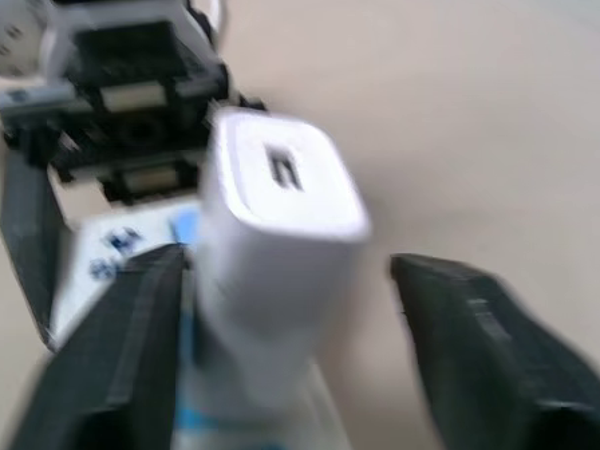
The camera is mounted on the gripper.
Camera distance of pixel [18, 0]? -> around 213 mm
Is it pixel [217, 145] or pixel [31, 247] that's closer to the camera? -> pixel [217, 145]
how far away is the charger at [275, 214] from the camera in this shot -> around 76 mm
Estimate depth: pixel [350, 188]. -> around 88 mm
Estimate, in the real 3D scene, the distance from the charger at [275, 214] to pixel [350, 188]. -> around 17 mm
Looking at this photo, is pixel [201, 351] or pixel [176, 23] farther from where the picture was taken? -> pixel [176, 23]
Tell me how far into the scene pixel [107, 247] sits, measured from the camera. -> around 138 mm
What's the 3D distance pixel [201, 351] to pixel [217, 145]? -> around 36 mm
